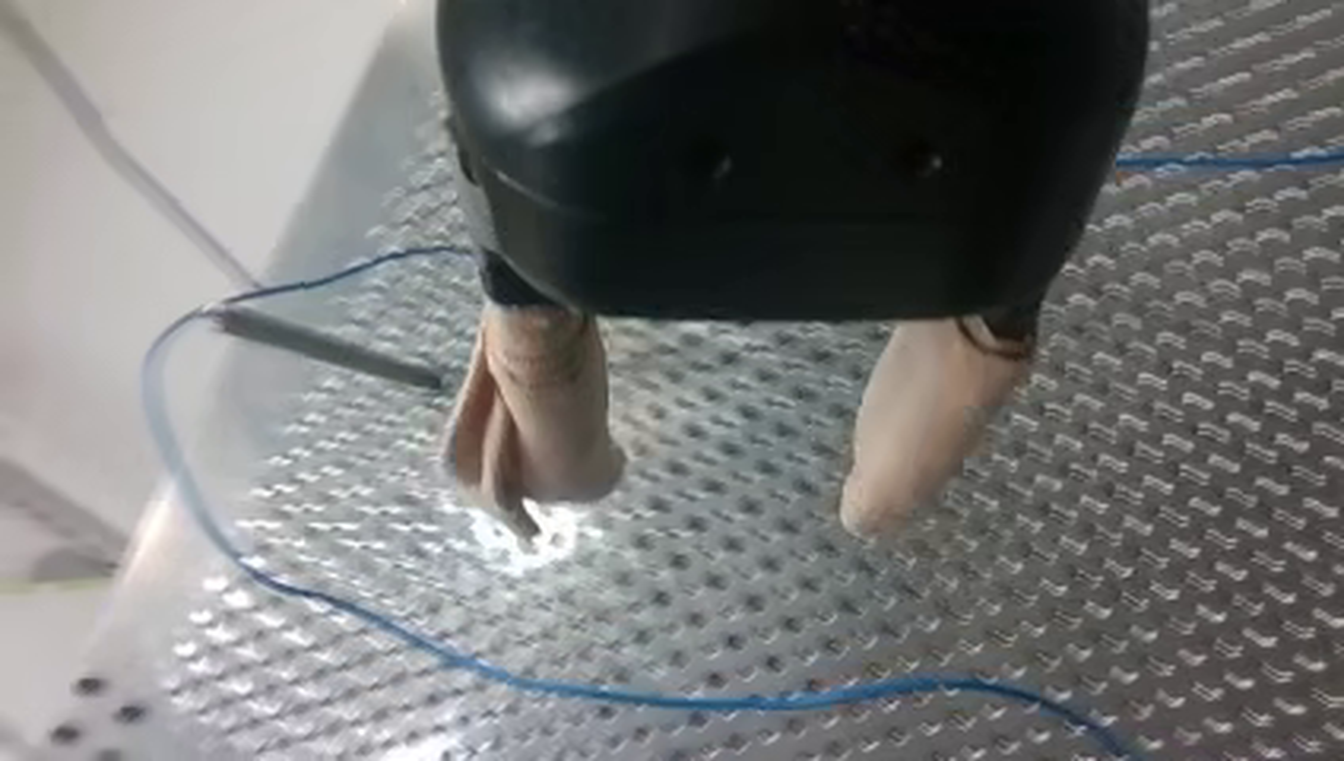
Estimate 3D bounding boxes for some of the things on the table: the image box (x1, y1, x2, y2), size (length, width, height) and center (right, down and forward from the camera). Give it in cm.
gray rod: [212, 308, 444, 390]; [1.8, 1.1, 15.4]; [-14.2, -1.1, 42.6] cm

